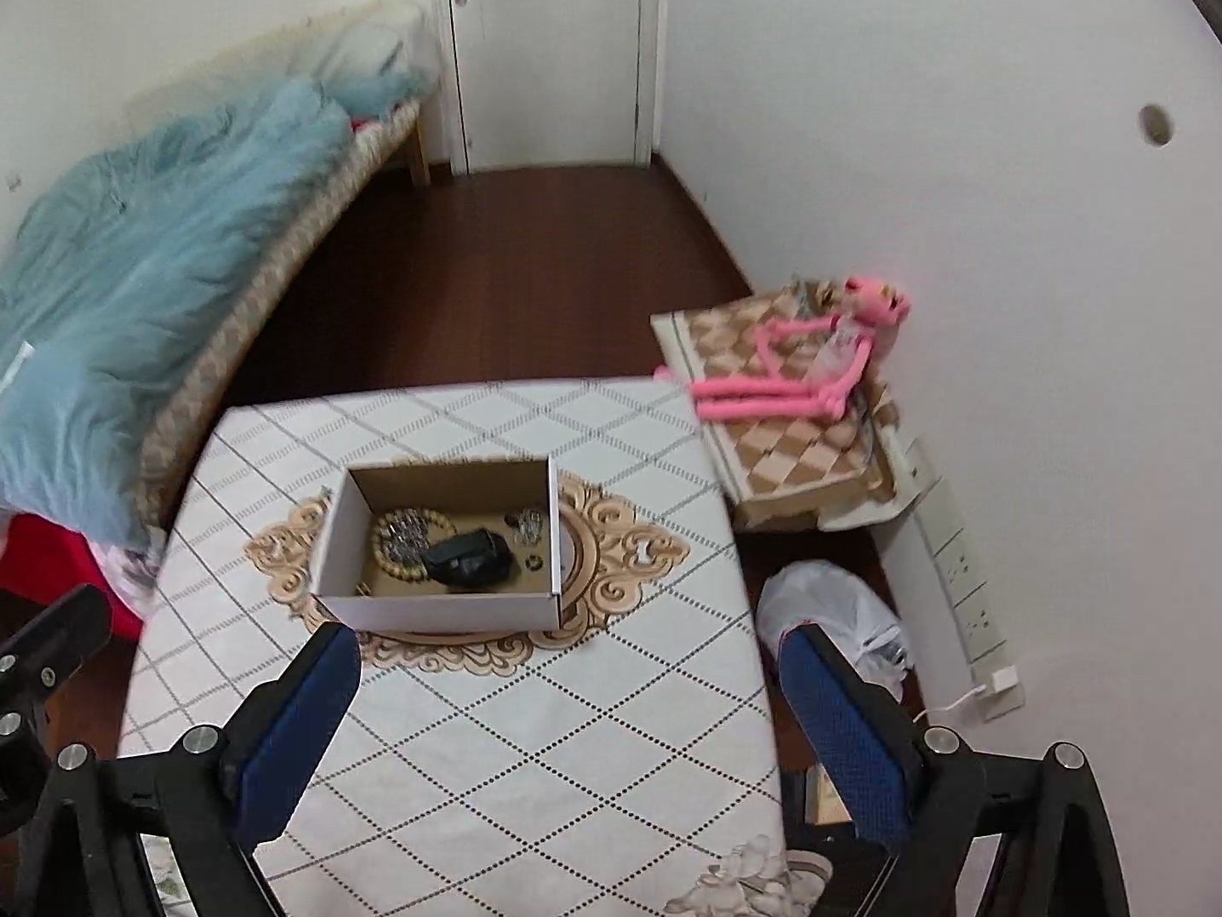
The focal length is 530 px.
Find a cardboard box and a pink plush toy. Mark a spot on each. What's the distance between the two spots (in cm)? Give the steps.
Cardboard box: at (476, 495), depth: about 44.6 cm
Pink plush toy: at (863, 329), depth: about 73.0 cm
Difference in the image plane: about 61.2 cm
Depth difference = 73.0 - 44.6 = 28.4 cm
Distance = sqrt(difference in the image plane^2 + depth difference^2) = sqrt(61.2^2 + 28.4^2) = 67.5 cm
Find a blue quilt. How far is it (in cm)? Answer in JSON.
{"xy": [191, 218], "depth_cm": 69.3}
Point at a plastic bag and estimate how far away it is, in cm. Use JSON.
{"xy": [825, 594], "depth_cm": 73.9}
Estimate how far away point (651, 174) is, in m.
2.075
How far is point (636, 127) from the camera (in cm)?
200.8
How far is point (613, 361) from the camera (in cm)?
126.1
